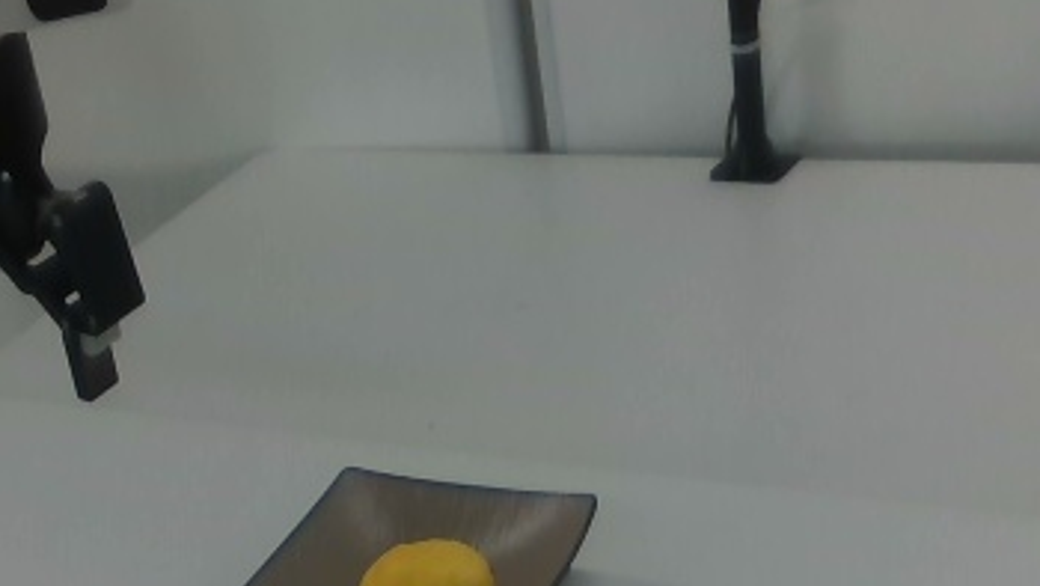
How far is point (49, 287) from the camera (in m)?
0.79
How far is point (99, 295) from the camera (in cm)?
77.6
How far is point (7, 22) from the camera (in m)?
0.72
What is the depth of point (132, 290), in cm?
79.1
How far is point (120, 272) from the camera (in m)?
0.79
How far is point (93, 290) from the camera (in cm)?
77.3
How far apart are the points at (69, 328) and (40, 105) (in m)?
0.10
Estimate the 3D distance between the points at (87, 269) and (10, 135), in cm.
6.3
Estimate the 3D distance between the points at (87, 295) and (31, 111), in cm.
8.0
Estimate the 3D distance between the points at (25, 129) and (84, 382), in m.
0.12
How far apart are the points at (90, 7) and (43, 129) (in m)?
0.07
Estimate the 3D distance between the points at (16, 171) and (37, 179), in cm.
1.3
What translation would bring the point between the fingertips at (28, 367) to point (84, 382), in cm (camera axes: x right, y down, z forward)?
3.3, 1.0, -3.8
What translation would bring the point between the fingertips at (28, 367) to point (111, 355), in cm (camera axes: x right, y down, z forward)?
4.5, -0.2, -3.8
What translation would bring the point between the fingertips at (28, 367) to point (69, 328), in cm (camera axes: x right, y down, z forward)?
3.0, -1.2, -5.9
